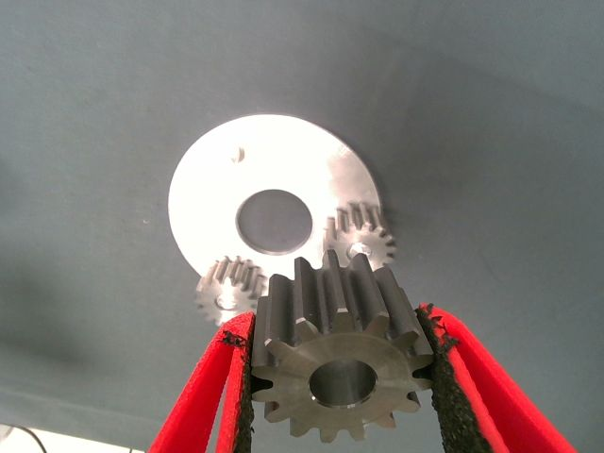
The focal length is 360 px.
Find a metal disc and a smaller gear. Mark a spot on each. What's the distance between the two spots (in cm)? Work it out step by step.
Metal disc: at (252, 155), depth ≈ 21.4 cm
Smaller gear: at (233, 283), depth ≈ 22.8 cm
Gap across the image ≈ 7.9 cm
Depth gap = 22.8 - 21.4 = 1.4 cm
Straight-line distance = √(gap across the image² + depth gap²) = √(7.9² + 1.4²) = 8.0 cm
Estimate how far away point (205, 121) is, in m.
0.21
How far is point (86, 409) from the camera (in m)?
0.35
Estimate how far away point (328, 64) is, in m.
0.20
